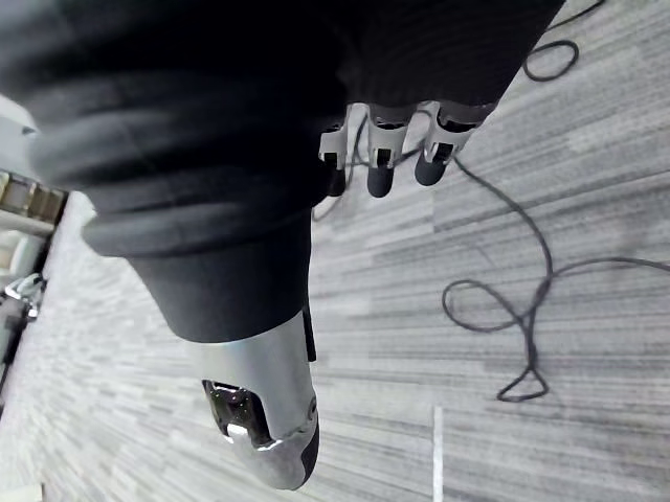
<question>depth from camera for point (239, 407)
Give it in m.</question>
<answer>0.071 meters</answer>
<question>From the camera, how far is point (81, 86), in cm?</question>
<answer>4.2 centimeters</answer>
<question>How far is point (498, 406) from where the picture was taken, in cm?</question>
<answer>46.4 centimeters</answer>
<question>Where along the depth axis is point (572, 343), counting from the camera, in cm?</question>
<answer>42.8 centimeters</answer>
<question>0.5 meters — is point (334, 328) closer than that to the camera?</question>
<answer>no</answer>
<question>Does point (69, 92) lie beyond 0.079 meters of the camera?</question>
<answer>no</answer>
